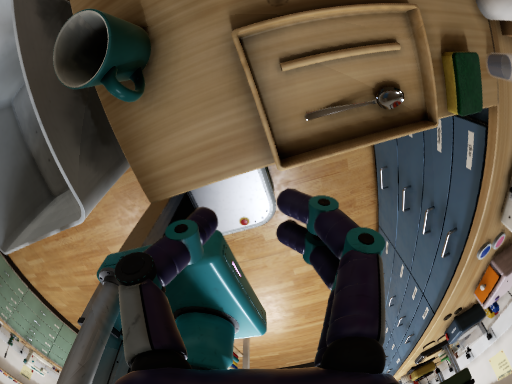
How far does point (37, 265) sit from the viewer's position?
5.512ft

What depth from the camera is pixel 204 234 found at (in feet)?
0.337

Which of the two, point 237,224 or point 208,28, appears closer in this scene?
point 208,28

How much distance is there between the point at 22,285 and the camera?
173.4 cm

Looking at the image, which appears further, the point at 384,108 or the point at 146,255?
the point at 384,108

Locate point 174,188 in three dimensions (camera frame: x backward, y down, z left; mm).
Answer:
(-309, -5, 116)

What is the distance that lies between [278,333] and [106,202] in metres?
1.992

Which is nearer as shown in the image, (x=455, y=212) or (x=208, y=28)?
(x=208, y=28)

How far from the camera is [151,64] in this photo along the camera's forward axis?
228mm

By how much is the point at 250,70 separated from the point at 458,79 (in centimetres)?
28.9

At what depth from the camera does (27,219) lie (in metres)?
0.487

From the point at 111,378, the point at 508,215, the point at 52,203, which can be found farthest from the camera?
the point at 52,203

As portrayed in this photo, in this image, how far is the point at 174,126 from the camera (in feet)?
0.877

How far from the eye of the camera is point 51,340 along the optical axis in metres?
1.802

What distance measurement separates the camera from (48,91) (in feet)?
0.738

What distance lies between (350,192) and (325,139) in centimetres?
108.1

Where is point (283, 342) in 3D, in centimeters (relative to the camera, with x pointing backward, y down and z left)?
(-213.4, 168.1, -30.7)

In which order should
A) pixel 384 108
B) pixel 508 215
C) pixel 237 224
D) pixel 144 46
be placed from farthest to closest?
1. pixel 237 224
2. pixel 508 215
3. pixel 384 108
4. pixel 144 46

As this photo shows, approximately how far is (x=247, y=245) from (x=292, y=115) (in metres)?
1.245

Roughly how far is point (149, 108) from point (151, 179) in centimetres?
10.1

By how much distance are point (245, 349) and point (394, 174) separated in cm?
206.1

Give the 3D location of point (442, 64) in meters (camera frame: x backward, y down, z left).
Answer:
(-0.215, -0.188, -0.275)

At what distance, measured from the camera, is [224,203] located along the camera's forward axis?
989mm
